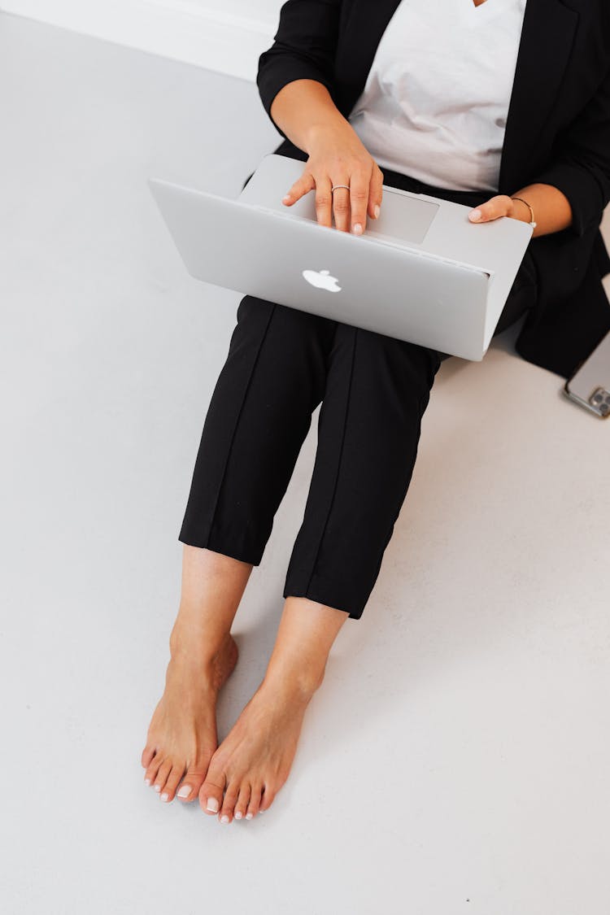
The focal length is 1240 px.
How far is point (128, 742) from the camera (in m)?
1.625
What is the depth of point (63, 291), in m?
2.083
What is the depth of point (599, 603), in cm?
173.0
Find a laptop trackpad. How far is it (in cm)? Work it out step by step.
Location: (403, 218)
Endpoints: (367, 221), (435, 214)
Size in the image = sqrt((435 - 367)^2 + (221 - 214)^2) = 68 px
True size ≈ 8.5 cm
Depth = focal length * true size / size in the image = 1240 * 8.5 / 68 = 155.0 cm
